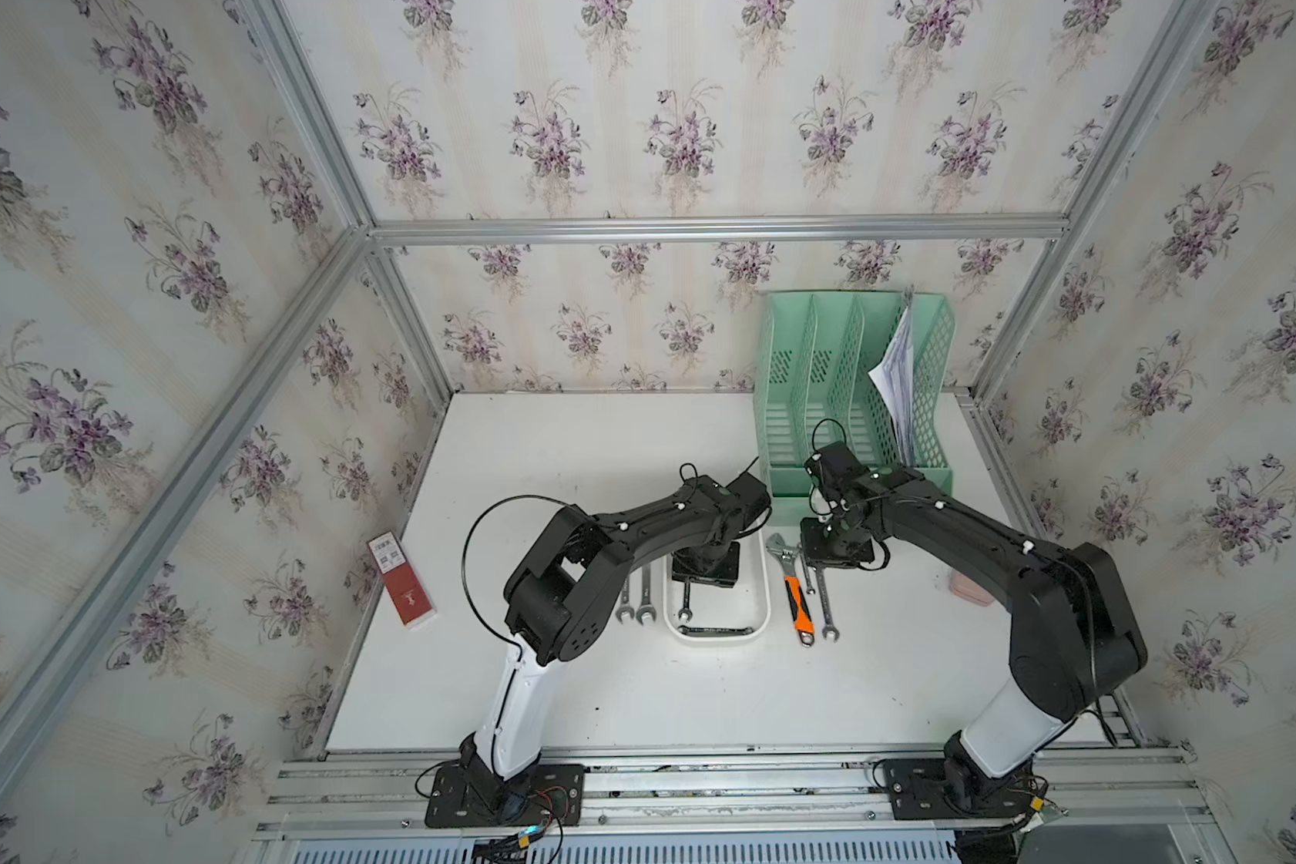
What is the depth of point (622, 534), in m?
0.570
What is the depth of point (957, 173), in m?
0.934
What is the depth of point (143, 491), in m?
0.589
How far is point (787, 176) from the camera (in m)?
0.934
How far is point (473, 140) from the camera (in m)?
0.878
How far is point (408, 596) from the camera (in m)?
0.915
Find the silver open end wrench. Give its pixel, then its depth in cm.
(830, 629), 89.4 cm
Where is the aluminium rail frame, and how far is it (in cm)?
(643, 808), 74.1 cm
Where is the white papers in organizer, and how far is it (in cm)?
(894, 372), 88.3 cm
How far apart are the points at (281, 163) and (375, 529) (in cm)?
58.2
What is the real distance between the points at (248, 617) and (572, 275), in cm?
72.8
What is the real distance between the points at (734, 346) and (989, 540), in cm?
74.1
